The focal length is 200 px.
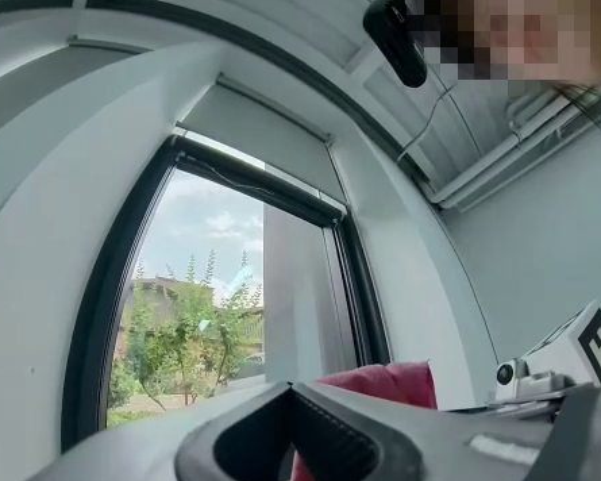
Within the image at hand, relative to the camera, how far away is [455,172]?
193.6 cm

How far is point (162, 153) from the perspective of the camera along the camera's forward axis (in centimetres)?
50.1

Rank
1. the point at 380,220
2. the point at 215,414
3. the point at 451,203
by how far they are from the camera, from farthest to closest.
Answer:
the point at 451,203 > the point at 380,220 > the point at 215,414

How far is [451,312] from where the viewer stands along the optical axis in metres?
0.464

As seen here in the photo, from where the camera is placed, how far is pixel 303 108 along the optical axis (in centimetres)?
114.7

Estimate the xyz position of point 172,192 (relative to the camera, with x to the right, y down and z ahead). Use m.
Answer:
(-0.401, -0.166, 0.585)

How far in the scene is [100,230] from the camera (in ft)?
0.816

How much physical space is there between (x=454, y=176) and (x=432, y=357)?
225.8cm

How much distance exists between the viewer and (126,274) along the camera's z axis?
1.012 ft

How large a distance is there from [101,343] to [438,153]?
2470 mm

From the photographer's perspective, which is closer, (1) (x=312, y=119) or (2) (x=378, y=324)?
(2) (x=378, y=324)

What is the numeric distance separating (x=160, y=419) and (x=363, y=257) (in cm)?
77.2

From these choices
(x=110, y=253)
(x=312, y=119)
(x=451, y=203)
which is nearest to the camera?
(x=110, y=253)

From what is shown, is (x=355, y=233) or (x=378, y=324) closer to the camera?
(x=378, y=324)

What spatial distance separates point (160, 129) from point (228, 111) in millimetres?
462

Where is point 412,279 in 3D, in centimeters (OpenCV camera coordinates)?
(35.5, 11.1, 59.6)

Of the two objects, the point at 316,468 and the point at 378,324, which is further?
the point at 378,324

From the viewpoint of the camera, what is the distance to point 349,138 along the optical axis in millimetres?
1127

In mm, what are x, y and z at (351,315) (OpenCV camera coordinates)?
(173, 244, 634)

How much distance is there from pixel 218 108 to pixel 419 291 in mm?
991

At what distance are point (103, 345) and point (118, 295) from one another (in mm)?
95

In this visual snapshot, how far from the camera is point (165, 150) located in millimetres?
514

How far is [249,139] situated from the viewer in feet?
2.354
